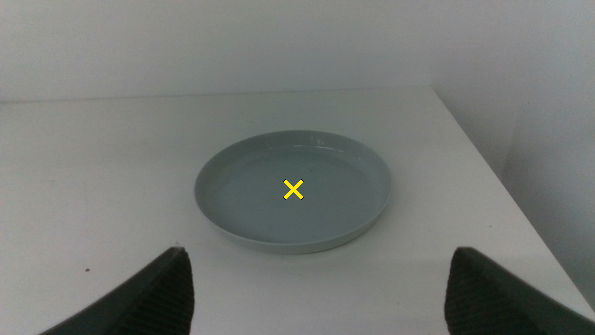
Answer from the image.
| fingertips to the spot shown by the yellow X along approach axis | 27.4 cm |
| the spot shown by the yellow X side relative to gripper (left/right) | Left |
